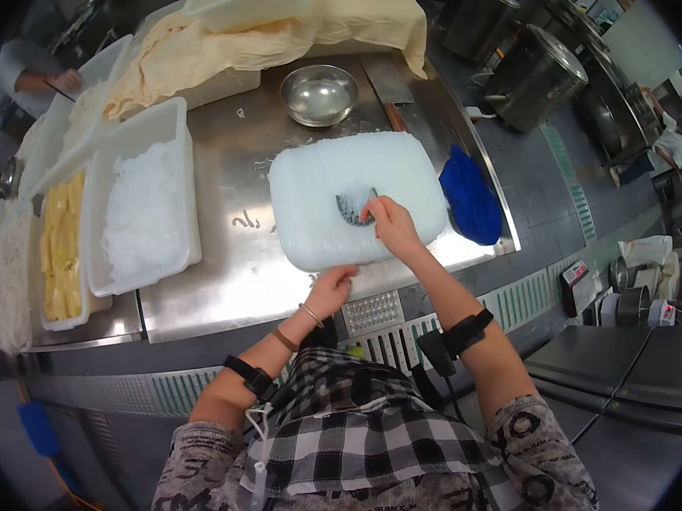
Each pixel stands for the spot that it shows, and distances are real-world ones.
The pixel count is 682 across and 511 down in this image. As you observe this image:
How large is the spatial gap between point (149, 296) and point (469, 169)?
0.809 metres

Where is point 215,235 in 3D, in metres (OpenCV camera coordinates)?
(-0.260, -0.042, 0.501)

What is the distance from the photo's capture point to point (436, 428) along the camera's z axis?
205 millimetres

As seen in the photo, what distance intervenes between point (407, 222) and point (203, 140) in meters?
0.519

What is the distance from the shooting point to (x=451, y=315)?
1.062 ft

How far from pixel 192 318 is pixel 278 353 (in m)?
0.246

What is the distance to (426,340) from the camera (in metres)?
0.327

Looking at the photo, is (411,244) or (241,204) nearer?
(411,244)

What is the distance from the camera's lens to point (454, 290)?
0.328 m

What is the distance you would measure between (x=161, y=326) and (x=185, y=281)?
12.5cm

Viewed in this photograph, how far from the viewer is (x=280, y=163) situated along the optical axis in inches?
19.13

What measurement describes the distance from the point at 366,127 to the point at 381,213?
317mm

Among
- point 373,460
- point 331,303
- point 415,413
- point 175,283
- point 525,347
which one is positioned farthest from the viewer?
point 525,347

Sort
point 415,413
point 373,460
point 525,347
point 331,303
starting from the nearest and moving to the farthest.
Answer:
point 373,460 < point 415,413 < point 331,303 < point 525,347

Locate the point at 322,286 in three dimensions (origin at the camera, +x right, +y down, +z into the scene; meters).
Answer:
(-0.030, 0.051, 0.433)

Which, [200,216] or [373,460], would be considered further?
[200,216]

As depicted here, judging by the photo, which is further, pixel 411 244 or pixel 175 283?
pixel 175 283

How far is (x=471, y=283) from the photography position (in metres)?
1.328

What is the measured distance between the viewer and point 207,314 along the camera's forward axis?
0.477m

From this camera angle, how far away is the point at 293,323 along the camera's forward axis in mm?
393

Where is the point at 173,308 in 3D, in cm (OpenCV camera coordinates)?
(-35.8, 11.4, 47.1)

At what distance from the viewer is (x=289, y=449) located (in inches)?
7.56

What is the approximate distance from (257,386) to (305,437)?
14.5cm
